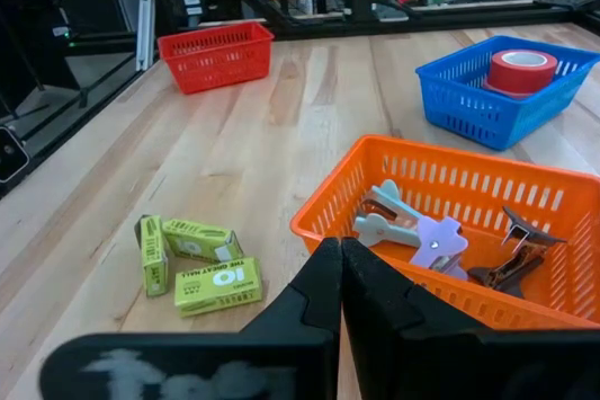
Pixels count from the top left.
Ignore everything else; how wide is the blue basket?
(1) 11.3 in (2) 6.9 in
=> (2)
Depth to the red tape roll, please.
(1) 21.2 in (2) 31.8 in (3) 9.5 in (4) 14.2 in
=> (4)
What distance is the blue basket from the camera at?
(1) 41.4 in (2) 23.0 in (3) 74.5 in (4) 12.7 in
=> (4)
